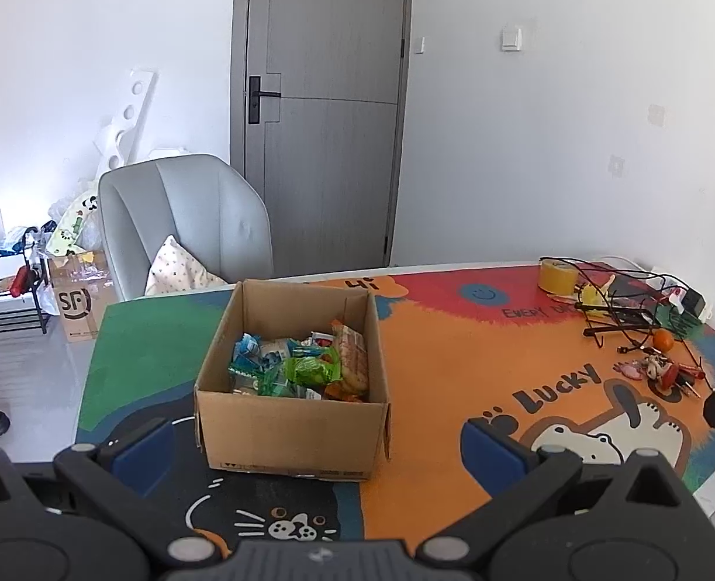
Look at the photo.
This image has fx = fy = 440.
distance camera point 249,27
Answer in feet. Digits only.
5.6
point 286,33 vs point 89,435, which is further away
point 286,33
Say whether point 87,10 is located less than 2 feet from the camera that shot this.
No
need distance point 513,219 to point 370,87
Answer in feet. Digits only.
3.5
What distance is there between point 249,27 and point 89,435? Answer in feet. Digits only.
6.3
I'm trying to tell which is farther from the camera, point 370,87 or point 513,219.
point 370,87
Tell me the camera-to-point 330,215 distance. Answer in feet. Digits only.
7.4
